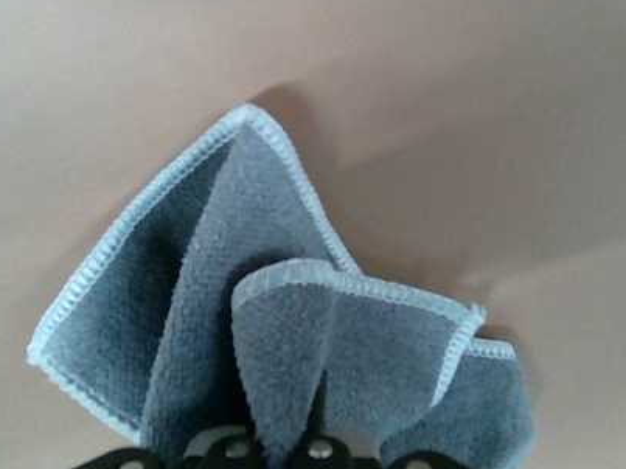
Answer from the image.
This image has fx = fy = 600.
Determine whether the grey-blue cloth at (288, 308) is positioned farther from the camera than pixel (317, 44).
No
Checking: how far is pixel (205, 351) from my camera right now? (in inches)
The camera is 5.7 in from pixel (205, 351).
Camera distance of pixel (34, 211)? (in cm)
Depth: 17.9 cm.
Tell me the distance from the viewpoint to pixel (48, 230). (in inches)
Estimated at 7.2 in.
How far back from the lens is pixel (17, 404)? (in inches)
Somewhere near 8.5 in.
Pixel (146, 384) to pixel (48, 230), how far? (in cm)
Around 5.4 cm.
